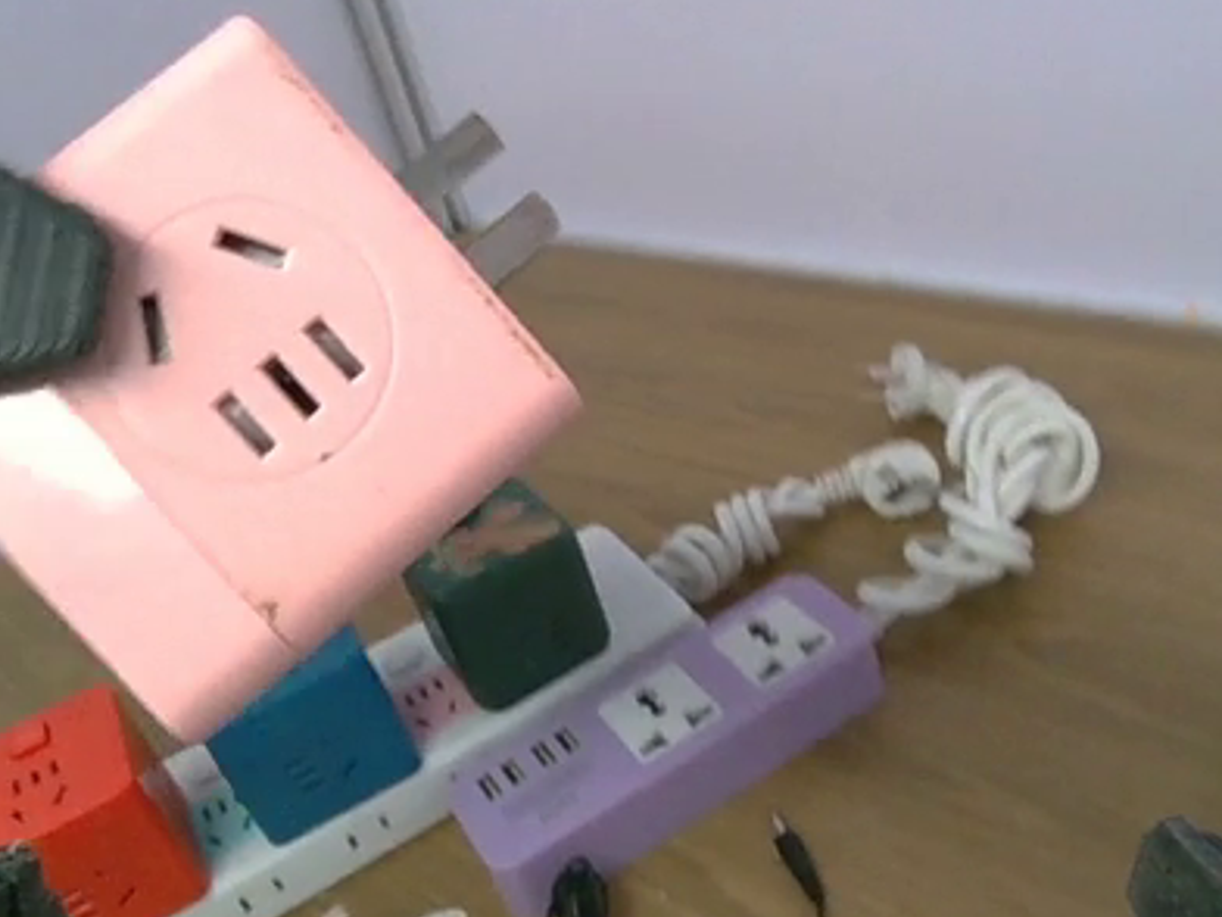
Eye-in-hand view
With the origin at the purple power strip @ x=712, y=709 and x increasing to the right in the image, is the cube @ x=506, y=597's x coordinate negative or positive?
negative

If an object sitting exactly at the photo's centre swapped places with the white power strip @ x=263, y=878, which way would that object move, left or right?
left

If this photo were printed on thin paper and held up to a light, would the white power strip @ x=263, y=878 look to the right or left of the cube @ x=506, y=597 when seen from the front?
left

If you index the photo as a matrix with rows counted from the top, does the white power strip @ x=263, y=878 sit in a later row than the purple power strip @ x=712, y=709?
yes

